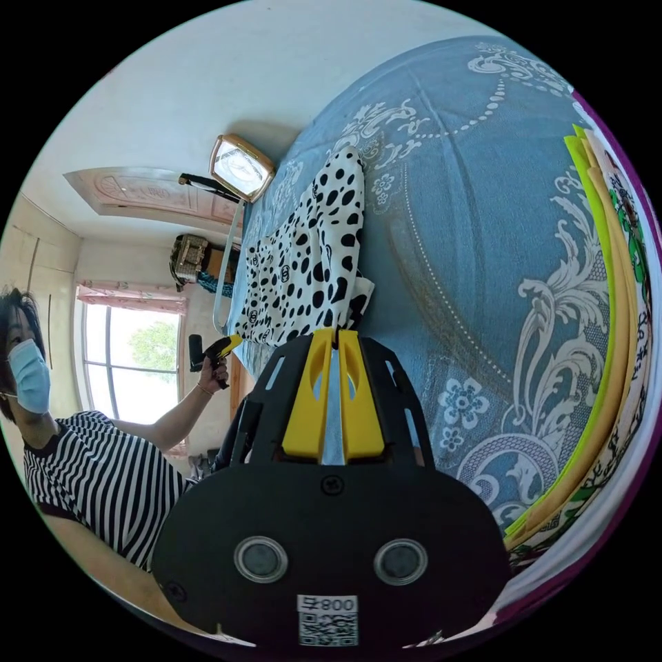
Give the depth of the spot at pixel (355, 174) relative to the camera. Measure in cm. Roughly 25 centimeters
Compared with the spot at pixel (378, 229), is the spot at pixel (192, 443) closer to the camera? No
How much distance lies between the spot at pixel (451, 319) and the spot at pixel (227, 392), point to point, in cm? Roughly 394 centimeters
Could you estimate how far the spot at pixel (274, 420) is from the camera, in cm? Roughly 7 centimeters
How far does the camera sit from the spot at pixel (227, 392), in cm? Roughly 327 centimeters
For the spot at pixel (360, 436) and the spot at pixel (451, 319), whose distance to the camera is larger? The spot at pixel (451, 319)
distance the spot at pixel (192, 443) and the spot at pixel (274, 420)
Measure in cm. Roughly 460 centimeters
